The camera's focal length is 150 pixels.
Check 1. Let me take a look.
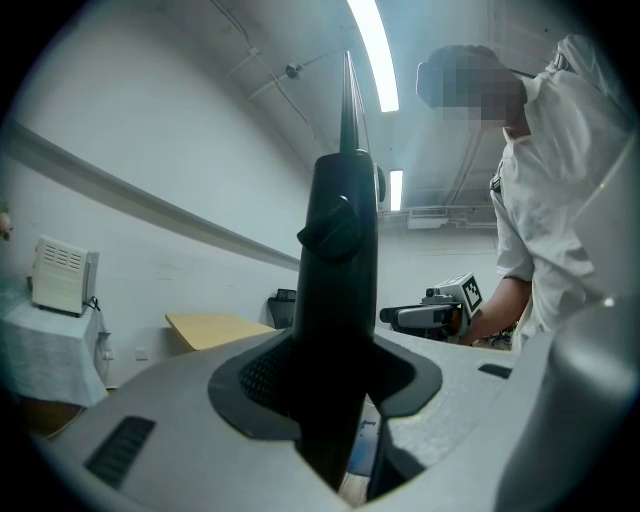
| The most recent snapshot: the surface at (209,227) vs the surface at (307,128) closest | the surface at (209,227) |
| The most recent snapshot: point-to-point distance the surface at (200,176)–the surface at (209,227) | 0.448m |
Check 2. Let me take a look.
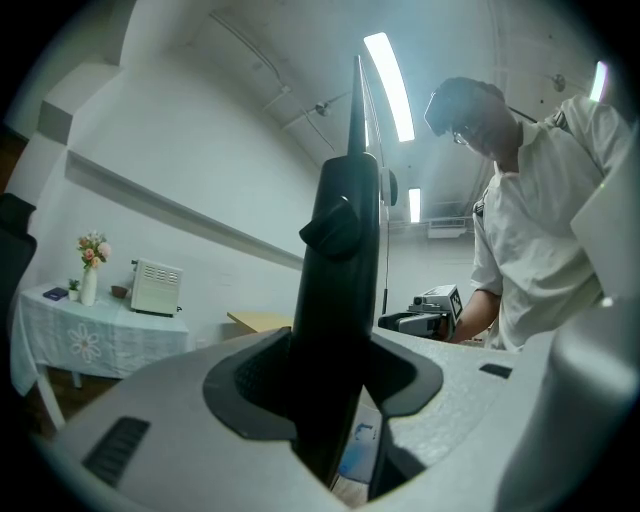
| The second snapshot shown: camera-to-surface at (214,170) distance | 1.098m |
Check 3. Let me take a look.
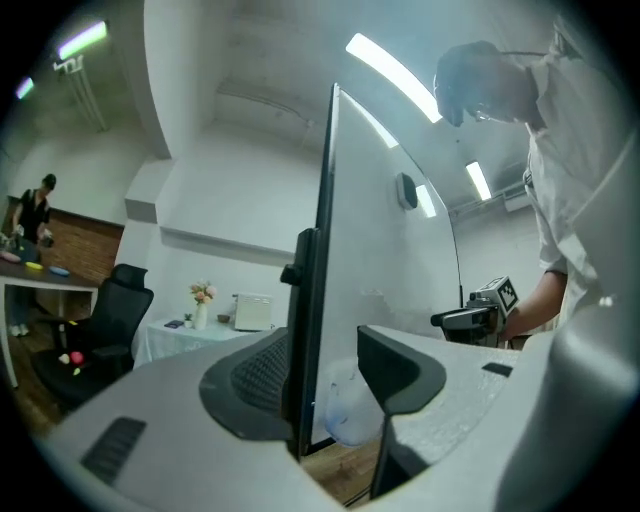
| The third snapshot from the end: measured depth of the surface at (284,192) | 2.016m |
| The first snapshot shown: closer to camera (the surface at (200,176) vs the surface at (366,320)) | the surface at (366,320) |
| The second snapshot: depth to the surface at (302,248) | 2.189m |
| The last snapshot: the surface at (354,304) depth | 0.213m |
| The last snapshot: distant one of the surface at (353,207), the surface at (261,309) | the surface at (261,309) |
